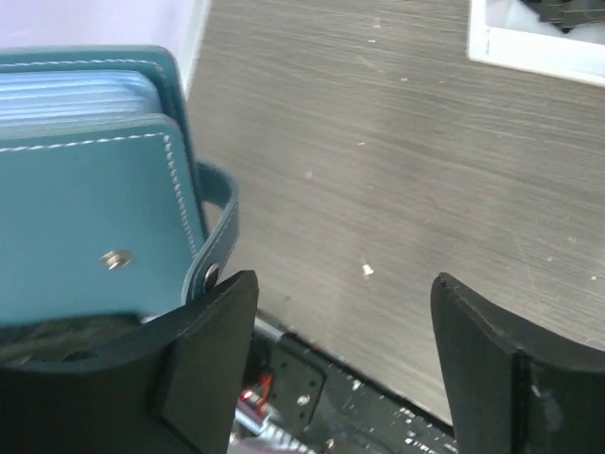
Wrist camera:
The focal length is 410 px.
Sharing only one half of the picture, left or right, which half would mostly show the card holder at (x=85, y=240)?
left
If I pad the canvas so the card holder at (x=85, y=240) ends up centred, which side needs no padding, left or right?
right
